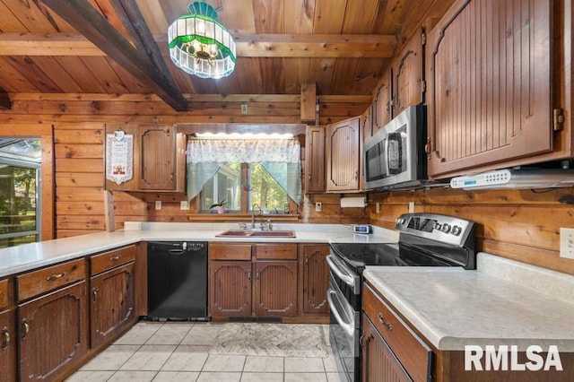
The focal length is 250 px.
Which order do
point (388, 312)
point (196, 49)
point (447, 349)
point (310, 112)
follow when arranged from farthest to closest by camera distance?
1. point (310, 112)
2. point (196, 49)
3. point (388, 312)
4. point (447, 349)

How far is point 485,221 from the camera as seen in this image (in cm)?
131

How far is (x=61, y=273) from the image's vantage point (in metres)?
1.66

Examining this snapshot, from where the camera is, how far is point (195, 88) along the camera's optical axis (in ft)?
9.68

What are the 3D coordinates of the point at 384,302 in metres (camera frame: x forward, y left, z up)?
(1.07, -0.41, -0.47)

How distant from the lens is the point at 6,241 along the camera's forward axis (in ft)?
10.8

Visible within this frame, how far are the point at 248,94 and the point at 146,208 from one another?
6.02ft

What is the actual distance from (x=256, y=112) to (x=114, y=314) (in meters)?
2.44

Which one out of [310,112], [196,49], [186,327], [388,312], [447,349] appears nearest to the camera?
[447,349]

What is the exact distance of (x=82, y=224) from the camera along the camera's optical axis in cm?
301

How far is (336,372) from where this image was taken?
1817 millimetres

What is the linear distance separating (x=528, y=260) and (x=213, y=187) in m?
2.88

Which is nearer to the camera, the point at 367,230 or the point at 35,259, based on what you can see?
the point at 35,259

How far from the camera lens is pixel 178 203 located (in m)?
3.05

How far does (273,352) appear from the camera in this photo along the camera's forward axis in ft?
6.63

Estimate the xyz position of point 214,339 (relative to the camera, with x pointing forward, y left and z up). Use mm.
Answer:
(2195, 626, -1287)

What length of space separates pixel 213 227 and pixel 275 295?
1.12m

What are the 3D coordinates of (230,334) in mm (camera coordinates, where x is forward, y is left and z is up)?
(2254, 499, -1281)

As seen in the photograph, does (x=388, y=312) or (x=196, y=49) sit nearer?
(x=388, y=312)

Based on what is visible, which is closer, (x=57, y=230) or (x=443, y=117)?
(x=443, y=117)

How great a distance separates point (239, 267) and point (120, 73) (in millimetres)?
2439

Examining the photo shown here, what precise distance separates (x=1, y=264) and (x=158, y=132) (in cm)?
169

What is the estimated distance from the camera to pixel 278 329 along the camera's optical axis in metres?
2.34
